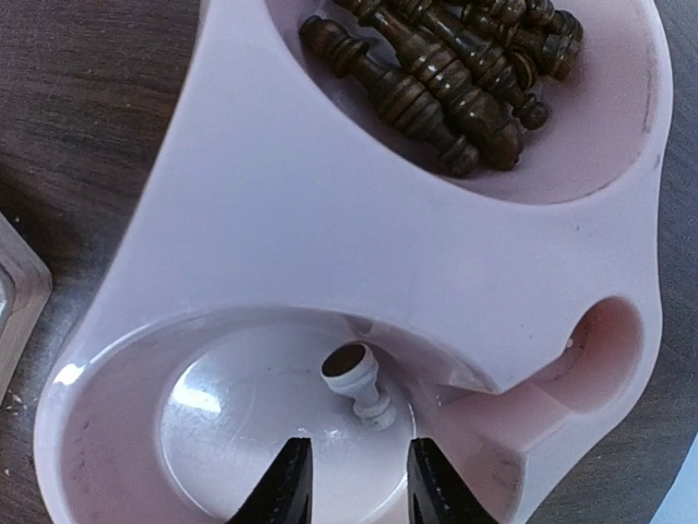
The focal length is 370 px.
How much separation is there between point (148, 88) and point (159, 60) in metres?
0.011

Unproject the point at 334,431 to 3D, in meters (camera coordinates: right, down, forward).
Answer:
(-0.007, 0.057, 0.114)

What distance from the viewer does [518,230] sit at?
0.072 metres

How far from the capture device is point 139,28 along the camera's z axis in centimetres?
9.7

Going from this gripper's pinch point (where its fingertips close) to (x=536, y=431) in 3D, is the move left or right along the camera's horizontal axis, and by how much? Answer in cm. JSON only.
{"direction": "right", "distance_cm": 4.6}

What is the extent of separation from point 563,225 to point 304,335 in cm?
7.7

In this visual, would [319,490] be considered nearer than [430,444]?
No

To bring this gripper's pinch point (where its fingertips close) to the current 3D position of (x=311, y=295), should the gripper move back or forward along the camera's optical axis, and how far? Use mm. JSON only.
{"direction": "back", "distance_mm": 27}

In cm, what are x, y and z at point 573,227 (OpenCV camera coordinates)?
(5.0, -0.7, 7.5)

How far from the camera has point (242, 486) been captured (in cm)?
11.0

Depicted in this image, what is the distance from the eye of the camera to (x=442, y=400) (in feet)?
0.351

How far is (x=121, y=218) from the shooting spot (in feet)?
0.338

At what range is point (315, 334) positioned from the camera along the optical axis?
0.109 metres

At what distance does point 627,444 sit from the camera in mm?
159

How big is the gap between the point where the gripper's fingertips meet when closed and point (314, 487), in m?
0.039

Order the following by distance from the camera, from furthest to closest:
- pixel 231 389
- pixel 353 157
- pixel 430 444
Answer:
pixel 231 389 > pixel 430 444 > pixel 353 157

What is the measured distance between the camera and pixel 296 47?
0.097 meters

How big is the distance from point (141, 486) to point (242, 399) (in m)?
0.048

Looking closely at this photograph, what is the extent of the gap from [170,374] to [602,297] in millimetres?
122

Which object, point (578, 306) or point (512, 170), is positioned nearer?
point (578, 306)

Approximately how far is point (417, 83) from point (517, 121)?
4.0 cm

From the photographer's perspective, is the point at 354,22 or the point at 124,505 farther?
the point at 354,22

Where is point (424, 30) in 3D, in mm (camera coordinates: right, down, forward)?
(22, -72, 100)

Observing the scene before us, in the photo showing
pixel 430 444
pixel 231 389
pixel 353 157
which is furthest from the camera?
pixel 231 389

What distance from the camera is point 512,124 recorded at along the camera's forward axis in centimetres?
10.2

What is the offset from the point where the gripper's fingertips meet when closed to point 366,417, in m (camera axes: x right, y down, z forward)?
(0.002, -0.003, 0.021)

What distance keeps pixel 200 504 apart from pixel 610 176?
0.551ft
